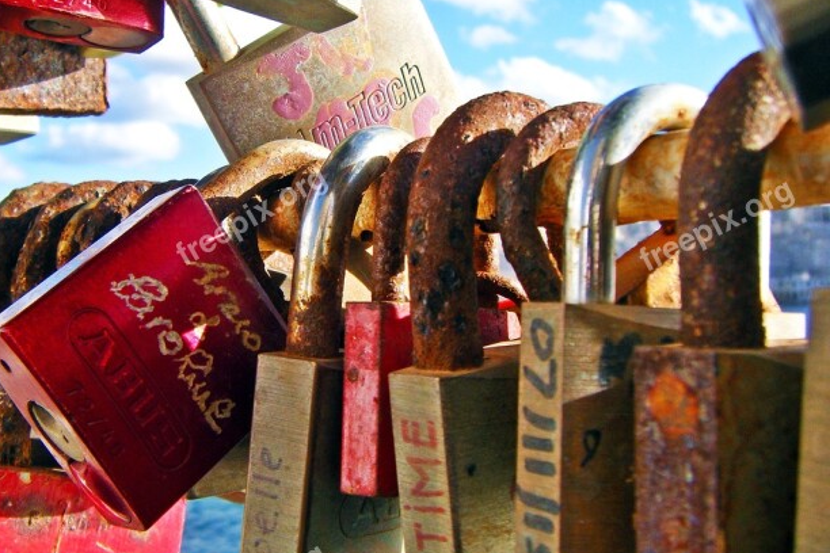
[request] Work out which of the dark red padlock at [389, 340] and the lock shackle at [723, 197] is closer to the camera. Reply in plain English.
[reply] The dark red padlock at [389, 340] and the lock shackle at [723, 197] differ in depth, and the closer of them is the lock shackle.
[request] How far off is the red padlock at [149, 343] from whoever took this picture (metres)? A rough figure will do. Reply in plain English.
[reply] The red padlock at [149, 343] is at a depth of 0.28 metres.
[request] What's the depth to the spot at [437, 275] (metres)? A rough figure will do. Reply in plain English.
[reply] Along the camera's viewing axis, the spot at [437, 275] is 0.24 metres out.
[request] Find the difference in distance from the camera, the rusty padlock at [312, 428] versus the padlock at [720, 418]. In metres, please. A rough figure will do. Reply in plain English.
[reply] With the padlock at [720, 418] set to zero depth, the rusty padlock at [312, 428] sits at 0.06 metres.
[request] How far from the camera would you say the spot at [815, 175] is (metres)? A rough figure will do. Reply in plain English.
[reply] The distance between the lens and the spot at [815, 175] is 0.21 metres.
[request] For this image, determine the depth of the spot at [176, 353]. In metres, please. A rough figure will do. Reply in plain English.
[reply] The spot at [176, 353] sits 0.28 metres from the camera.
